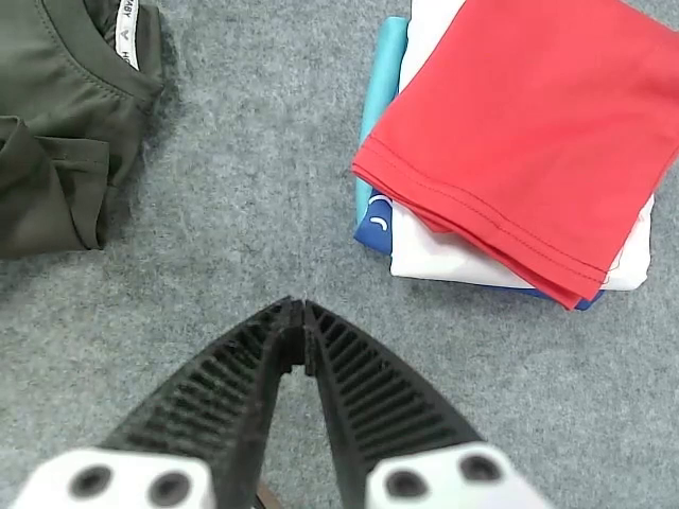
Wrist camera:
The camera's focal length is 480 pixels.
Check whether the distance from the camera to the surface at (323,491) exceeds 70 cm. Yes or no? No.
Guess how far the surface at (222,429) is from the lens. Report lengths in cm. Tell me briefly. The distance from the camera to the surface at (222,429) is 8.8 cm.
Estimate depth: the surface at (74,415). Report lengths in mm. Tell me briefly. The surface at (74,415) sits 264 mm from the camera.
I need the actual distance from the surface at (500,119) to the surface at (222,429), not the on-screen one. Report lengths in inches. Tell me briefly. The real-world distance between the surface at (500,119) and the surface at (222,429) is approximately 9.3 in.
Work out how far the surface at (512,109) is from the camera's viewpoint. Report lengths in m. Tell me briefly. The distance from the camera to the surface at (512,109) is 0.267 m.
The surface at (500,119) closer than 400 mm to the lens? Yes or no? Yes.
